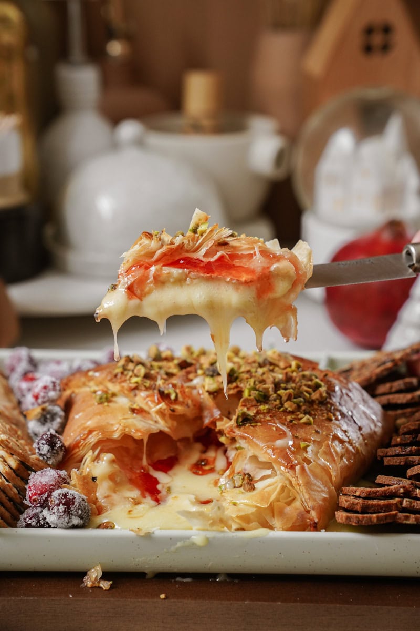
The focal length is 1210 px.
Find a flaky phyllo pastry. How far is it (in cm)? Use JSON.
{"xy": [217, 440], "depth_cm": 63.2}
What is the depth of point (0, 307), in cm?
82.4
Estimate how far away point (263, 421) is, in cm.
59.6
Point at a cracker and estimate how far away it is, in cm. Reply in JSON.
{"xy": [379, 491], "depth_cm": 57.1}
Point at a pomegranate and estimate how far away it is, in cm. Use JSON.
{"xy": [369, 297], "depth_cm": 83.8}
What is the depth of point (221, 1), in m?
1.039
